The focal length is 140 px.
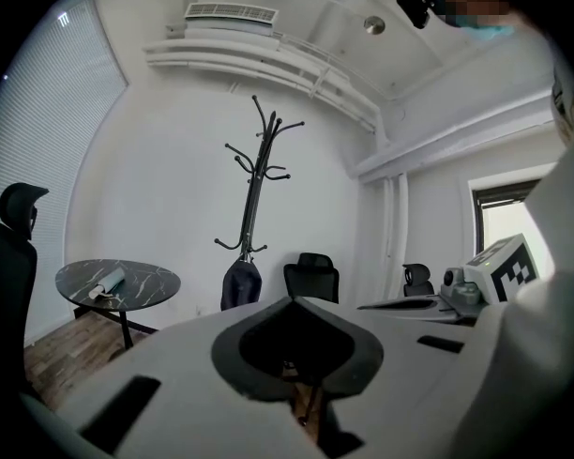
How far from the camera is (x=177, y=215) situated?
3.287 ft

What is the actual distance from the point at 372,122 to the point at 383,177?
836 millimetres

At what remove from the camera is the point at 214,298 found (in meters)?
1.070

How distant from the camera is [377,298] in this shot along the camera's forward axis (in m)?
1.234

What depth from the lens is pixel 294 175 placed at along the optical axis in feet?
4.456

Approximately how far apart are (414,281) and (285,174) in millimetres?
1371

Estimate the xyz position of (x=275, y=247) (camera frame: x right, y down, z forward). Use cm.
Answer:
(-10.5, 16.0, 126.0)

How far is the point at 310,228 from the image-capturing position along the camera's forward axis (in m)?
1.388

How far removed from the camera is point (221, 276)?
3.618 ft

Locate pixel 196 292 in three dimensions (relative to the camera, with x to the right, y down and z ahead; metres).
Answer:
(-0.761, 0.529, 1.024)

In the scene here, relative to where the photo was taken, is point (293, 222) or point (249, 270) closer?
point (249, 270)

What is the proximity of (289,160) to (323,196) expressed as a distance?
0.519 m

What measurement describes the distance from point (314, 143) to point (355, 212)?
0.962 m

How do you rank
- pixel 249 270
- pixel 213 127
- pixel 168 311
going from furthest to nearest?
1. pixel 213 127
2. pixel 168 311
3. pixel 249 270

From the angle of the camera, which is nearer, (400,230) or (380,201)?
(400,230)

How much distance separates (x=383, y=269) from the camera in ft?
4.154

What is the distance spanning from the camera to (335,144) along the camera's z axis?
156.2 cm

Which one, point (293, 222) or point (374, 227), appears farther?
point (374, 227)

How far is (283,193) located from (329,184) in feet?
1.854

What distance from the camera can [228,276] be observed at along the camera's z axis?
1.460ft

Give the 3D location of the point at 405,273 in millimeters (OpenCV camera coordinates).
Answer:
(929, 351, 888)

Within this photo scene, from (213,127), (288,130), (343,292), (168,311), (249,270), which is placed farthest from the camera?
(343,292)

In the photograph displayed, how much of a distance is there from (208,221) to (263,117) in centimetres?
87.8
